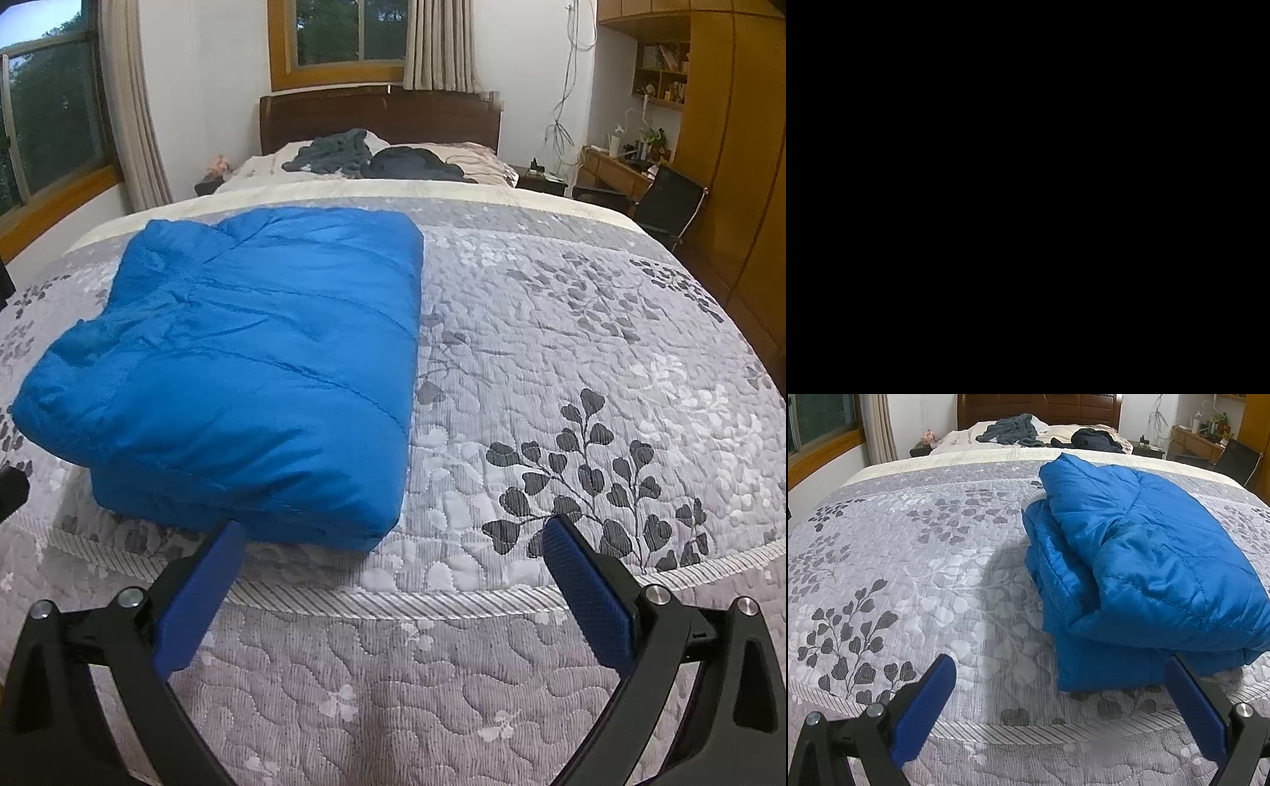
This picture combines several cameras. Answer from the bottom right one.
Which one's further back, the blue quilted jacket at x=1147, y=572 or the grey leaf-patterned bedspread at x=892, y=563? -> grey leaf-patterned bedspread
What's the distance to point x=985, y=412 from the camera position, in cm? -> 202.5
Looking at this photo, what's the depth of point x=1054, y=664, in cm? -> 20.4
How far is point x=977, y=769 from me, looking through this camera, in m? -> 0.147
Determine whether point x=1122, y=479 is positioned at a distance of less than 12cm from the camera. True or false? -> false
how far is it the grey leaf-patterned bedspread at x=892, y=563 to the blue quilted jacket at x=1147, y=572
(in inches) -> 11.9
